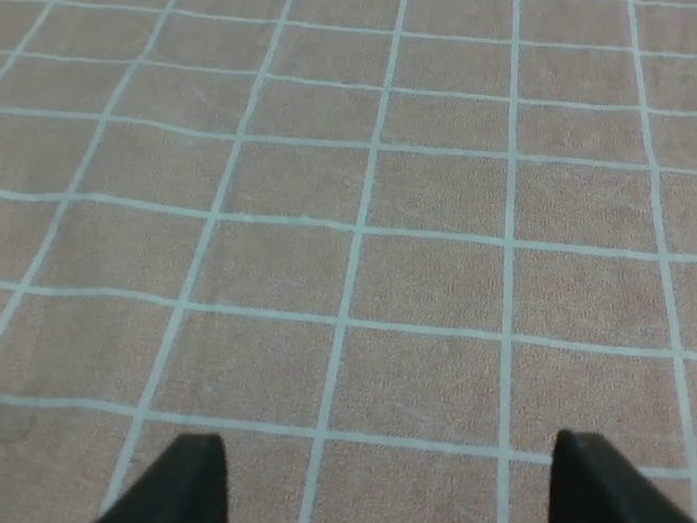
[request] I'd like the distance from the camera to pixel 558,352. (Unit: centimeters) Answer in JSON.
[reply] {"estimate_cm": 27.5}
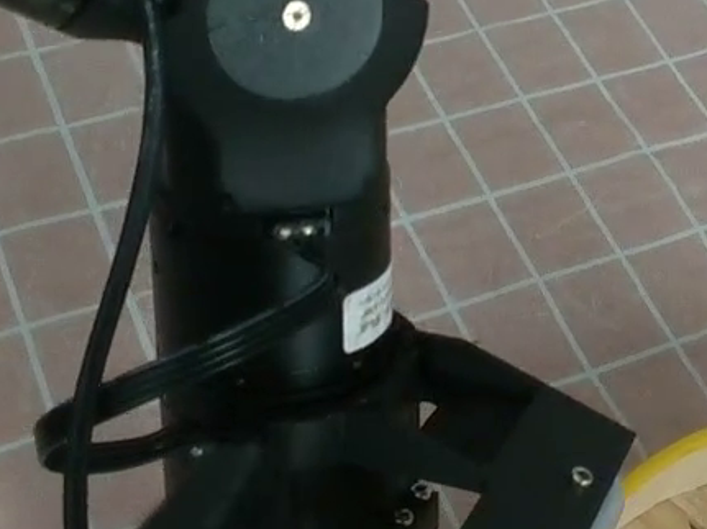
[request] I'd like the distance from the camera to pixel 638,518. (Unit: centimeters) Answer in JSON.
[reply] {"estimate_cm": 52.5}
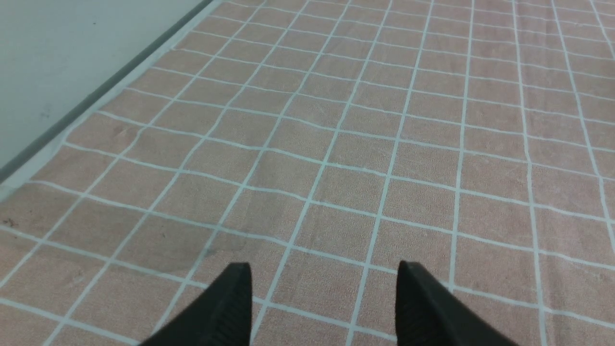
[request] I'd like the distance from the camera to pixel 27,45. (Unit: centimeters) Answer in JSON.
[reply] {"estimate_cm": 34.4}
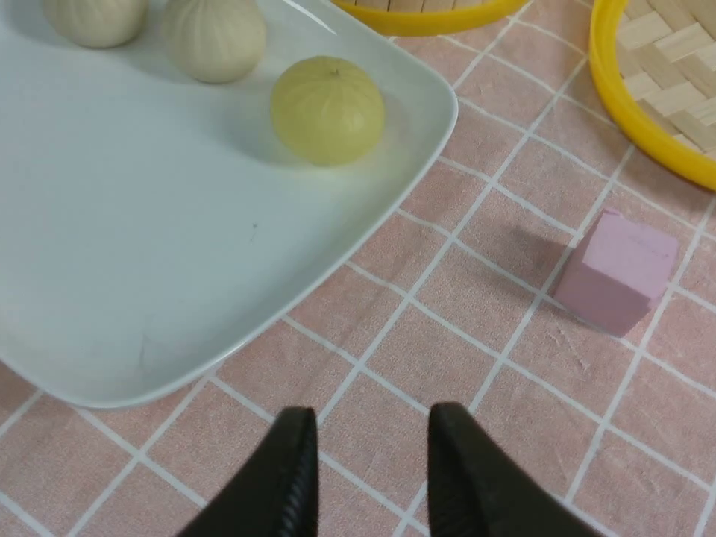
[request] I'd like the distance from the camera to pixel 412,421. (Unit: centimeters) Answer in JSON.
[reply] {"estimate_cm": 27.2}
